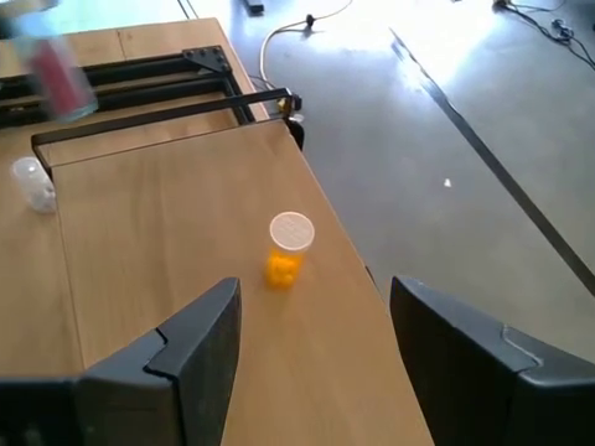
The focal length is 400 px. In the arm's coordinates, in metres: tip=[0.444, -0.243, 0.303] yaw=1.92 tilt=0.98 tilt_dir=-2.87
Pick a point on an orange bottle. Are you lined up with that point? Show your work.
Orange bottle: at (286, 248)
Where the gripper would land if lowered vertically: (269, 407)
Offset right in the image ≈ 0.002 m
Offset up in the image ≈ 0.072 m
Image right, in the arm's axes = (cos(yaw), sin(yaw)) = (cos(1.92), sin(1.92)) = (-0.342, 0.940)
Image up, in the arm's axes = (-sin(yaw), cos(yaw)) = (-0.940, -0.342)
Move = offset right * image right + offset up * image up = 0.002 * (-0.342, 0.940) + 0.072 * (-0.940, -0.342) = (-0.068, -0.023) m
Goal = tip + move = (0.444, -0.243) + (-0.068, -0.023) = (0.376, -0.266) m
Distance to move = sqrt((-0.068)^2 + (-0.023)^2) = 0.072 m
Lined up (within 0.02 m)? 0.072 >= 0.02, so no
